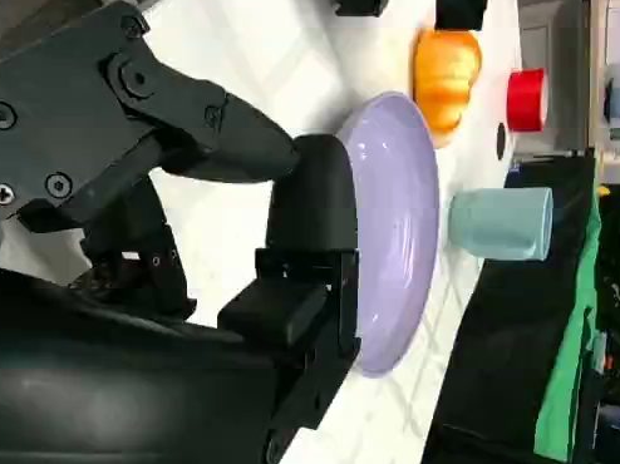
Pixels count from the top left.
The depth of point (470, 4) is 10.6 inches.
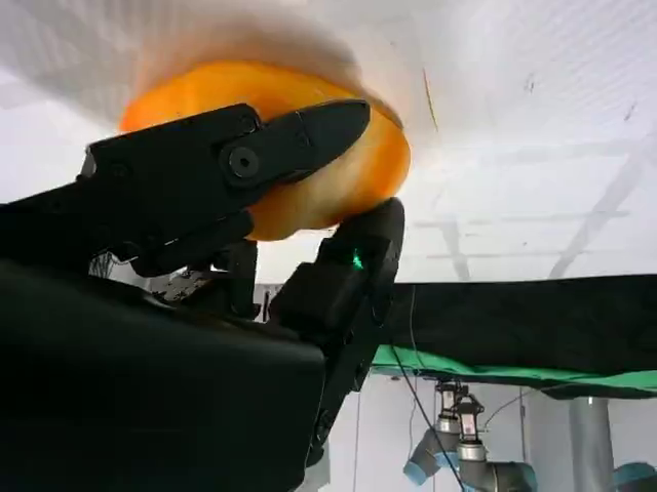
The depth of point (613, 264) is 14.0 inches.
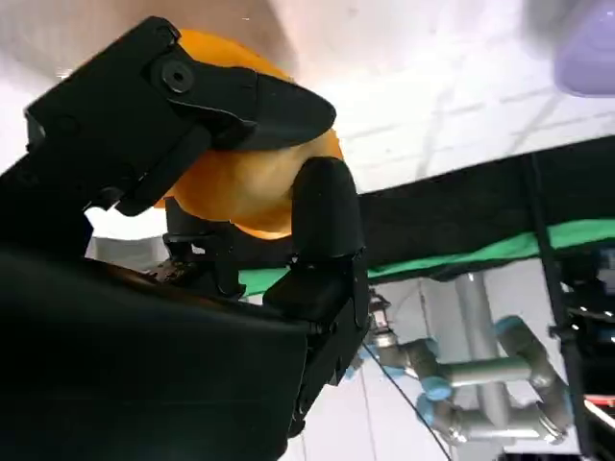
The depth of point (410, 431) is 68.4 inches.
